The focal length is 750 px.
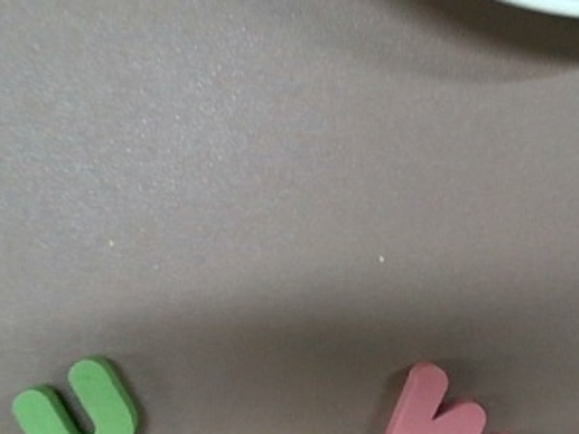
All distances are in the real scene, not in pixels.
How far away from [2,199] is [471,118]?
114mm

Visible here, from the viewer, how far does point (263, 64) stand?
0.609 feet

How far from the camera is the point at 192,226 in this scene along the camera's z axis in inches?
7.21

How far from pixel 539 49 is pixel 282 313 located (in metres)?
0.093

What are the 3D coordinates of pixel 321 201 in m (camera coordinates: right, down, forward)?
(0.008, -0.003, 0.186)

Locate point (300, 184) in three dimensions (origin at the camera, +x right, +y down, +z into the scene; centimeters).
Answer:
(0.3, -0.8, 18.5)

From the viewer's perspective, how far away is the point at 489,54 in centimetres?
19.0

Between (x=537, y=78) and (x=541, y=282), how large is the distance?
0.170 ft

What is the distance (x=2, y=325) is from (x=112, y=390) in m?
0.031

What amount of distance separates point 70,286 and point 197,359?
0.035m

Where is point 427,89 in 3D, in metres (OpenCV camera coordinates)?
(0.034, -0.031, 0.188)

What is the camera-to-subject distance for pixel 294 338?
0.604ft

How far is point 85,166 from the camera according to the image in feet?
0.597

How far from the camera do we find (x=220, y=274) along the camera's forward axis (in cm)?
18.3

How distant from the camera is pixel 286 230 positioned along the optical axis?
7.28 inches

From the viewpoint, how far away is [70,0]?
0.183m

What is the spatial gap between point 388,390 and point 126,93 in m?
0.096

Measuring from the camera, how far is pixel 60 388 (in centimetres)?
18.0
